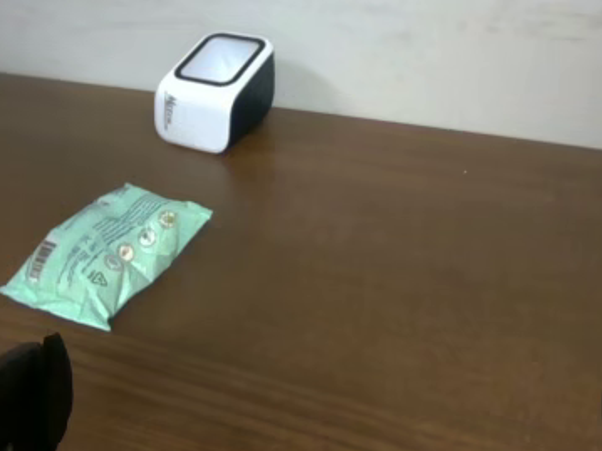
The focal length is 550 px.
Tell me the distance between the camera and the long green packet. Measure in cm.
33.5

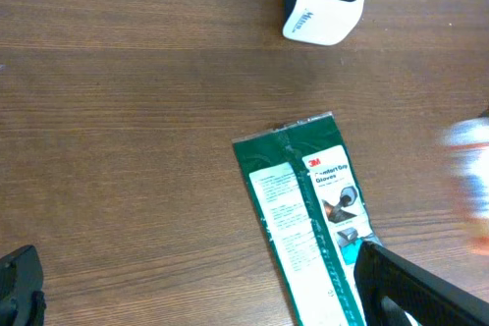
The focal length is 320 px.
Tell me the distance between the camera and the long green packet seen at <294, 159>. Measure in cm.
38.0

